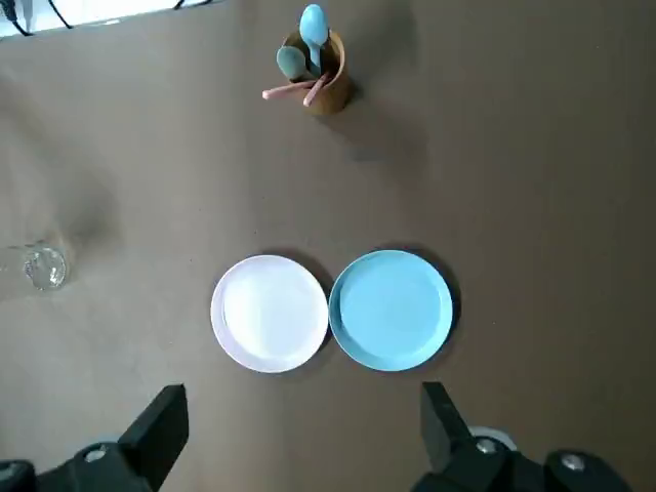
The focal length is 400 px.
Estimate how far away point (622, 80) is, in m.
0.549
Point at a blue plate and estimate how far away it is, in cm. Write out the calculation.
Position in the image: (392, 310)
Opposite edges: (329, 310), (454, 310)
Span in the image = 454 − 329 = 125 px
Physical span ≈ 18.6 cm
Distance from the camera = focal length × physical span / span in the image = 400 × 18.6 / 125 = 59.5 cm
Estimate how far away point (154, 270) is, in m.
0.643
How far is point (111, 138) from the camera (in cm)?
63.1
